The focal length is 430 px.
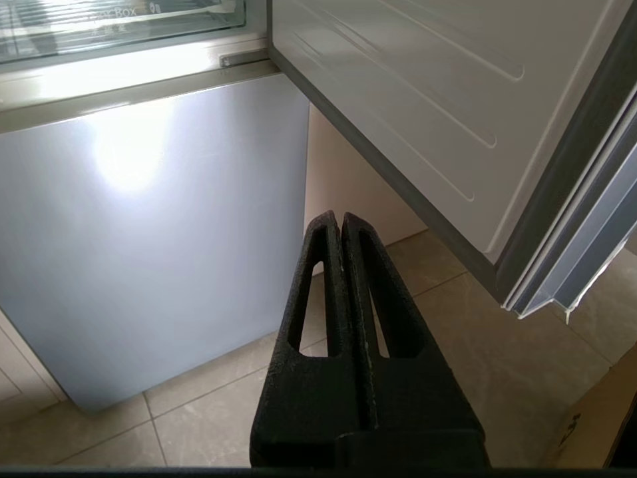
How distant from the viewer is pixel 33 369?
978 mm

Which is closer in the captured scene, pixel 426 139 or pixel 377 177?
pixel 426 139

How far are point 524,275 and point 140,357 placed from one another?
0.909 m

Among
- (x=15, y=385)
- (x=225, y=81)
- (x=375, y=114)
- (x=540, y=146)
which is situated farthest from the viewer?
(x=15, y=385)

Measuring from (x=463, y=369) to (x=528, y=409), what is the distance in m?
0.181

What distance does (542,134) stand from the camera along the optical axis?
0.314 m

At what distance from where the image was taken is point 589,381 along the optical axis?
1225mm

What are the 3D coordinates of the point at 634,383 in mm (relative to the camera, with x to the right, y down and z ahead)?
(618, 284, 875)

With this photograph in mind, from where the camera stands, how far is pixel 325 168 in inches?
41.22

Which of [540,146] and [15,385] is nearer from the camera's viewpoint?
[540,146]

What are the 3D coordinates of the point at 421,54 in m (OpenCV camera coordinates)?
(0.093, -0.170, 0.403)

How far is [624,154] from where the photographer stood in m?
0.283

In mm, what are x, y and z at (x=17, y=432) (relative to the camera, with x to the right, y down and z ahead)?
(-740, 475, 1042)

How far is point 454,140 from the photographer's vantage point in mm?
395

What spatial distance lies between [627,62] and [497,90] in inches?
3.73

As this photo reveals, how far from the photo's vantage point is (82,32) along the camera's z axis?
2.059 ft

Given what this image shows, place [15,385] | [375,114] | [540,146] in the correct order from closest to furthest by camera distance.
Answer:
[540,146]
[375,114]
[15,385]

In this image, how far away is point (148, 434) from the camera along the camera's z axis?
105.3 cm

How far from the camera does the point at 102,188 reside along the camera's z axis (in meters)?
0.690

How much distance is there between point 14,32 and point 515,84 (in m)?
0.648

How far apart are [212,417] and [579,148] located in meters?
1.047

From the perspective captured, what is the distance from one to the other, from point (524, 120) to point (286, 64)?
0.461 meters

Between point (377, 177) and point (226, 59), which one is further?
point (377, 177)
